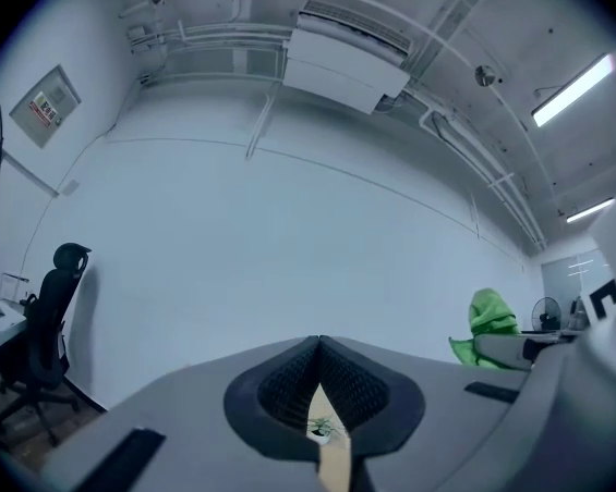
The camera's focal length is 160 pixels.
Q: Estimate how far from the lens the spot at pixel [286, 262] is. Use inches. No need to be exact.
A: 37 inches
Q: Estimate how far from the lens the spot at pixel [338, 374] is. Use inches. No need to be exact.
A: 3 inches
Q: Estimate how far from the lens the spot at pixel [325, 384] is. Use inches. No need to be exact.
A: 3 inches
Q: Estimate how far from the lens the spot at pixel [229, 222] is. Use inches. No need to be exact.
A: 37 inches
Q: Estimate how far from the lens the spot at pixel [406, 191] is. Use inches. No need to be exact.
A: 54 inches
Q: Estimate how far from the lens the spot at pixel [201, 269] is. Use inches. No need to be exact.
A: 32 inches
